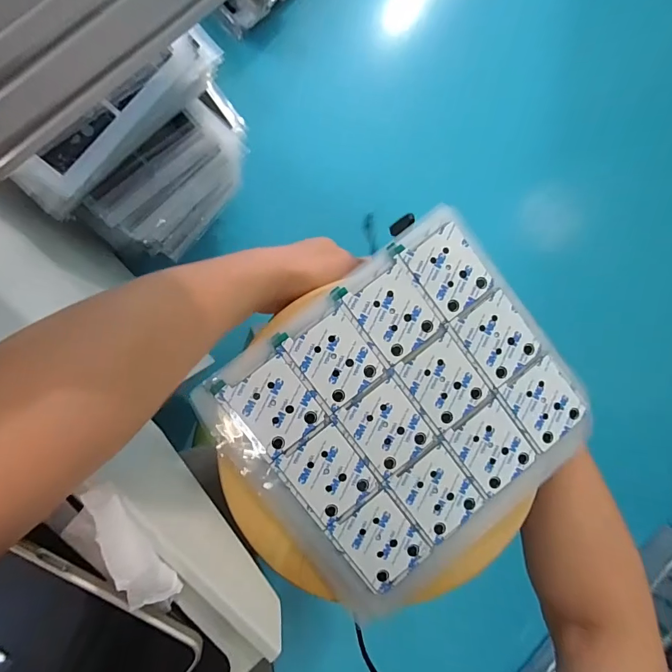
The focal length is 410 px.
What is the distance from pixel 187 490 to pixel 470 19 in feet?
7.065

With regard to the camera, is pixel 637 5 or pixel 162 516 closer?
pixel 162 516

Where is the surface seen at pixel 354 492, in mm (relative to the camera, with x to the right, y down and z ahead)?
(15, 127, 329)

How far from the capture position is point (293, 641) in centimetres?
114.2

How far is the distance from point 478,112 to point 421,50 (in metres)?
0.436

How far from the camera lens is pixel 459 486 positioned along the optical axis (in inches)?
13.33

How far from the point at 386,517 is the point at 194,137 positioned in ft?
1.835

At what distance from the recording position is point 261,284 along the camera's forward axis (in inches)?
12.16

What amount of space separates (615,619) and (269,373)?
1.166ft

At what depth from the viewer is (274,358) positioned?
0.321 meters

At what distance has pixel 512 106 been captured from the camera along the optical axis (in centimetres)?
191.0

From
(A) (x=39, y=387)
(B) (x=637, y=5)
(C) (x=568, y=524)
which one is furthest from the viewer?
(B) (x=637, y=5)

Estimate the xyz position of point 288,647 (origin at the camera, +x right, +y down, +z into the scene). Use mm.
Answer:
(-133, 876, 1144)

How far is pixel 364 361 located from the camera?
1.078ft

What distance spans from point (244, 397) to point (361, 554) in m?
0.159

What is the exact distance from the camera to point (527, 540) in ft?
1.354

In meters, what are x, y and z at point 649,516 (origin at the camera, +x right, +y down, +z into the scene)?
(0.937, 0.541, 1.215)

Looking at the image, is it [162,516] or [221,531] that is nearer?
[162,516]

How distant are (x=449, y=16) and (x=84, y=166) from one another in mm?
2015

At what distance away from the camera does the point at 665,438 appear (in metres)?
1.384

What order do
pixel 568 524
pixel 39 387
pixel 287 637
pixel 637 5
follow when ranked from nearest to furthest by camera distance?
pixel 39 387 → pixel 568 524 → pixel 287 637 → pixel 637 5

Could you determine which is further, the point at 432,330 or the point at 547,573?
the point at 547,573

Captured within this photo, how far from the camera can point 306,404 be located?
0.324 m
